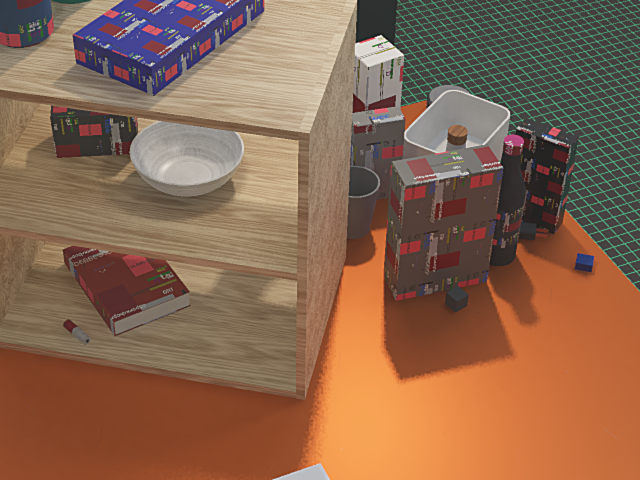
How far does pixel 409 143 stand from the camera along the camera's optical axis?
219.2 centimetres

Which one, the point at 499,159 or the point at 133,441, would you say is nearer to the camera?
the point at 133,441

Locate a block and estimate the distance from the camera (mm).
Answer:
(584, 262), 2081 mm

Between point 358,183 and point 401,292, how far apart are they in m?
0.219

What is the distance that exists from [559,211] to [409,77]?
192.8cm

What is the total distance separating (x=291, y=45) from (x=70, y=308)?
0.575m

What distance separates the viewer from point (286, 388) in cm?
186.9

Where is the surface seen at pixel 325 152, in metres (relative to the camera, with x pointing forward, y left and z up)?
(1.704, -0.007, 0.115)

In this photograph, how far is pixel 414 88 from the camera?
3.952 metres

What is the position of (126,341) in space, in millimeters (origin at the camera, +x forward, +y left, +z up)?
(1932, 288, -151)

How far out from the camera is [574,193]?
3.590 meters

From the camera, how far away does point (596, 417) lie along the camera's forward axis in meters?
1.857

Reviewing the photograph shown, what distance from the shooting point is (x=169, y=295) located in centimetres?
196.4

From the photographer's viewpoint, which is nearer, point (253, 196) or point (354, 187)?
point (253, 196)

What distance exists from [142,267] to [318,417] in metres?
0.381

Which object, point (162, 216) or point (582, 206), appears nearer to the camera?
point (162, 216)

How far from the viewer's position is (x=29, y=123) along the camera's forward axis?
194.3cm

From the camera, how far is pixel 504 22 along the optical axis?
4.241 m
